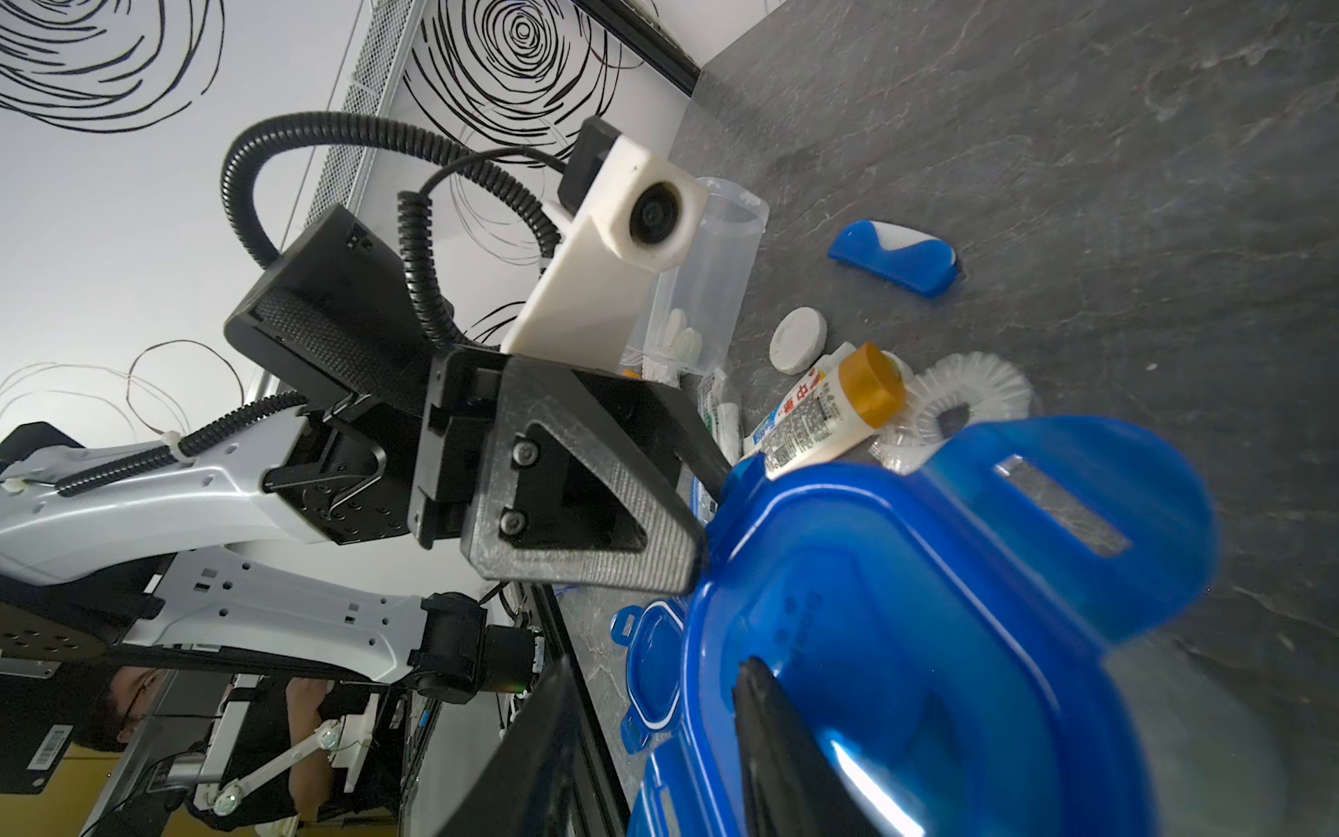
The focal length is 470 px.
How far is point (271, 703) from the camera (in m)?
0.783
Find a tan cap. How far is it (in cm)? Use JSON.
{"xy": [867, 373], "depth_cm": 23.9}
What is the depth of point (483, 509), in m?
0.148
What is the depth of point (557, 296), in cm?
16.5
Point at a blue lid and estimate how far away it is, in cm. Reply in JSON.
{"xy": [932, 608], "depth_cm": 7.4}
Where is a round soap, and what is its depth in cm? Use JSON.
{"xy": [802, 333], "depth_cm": 32.8}
